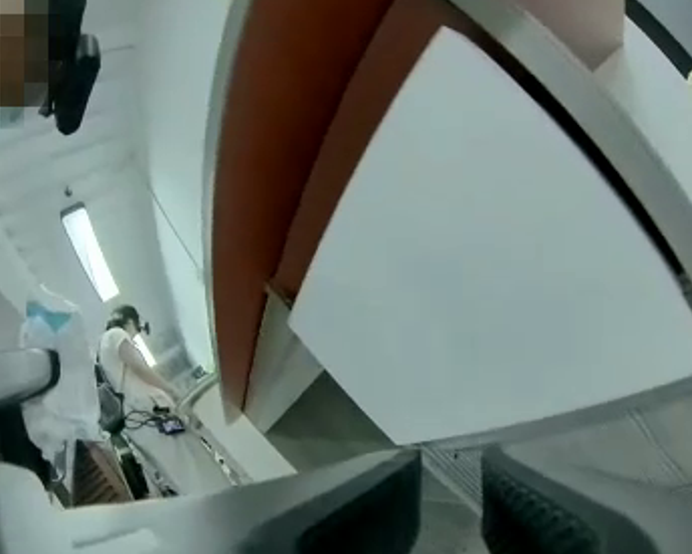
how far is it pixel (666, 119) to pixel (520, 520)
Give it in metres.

0.48

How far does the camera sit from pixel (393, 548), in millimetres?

78

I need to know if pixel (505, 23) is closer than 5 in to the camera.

yes

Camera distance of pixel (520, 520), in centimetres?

6

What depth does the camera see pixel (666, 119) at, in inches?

9

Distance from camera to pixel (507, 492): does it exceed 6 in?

no

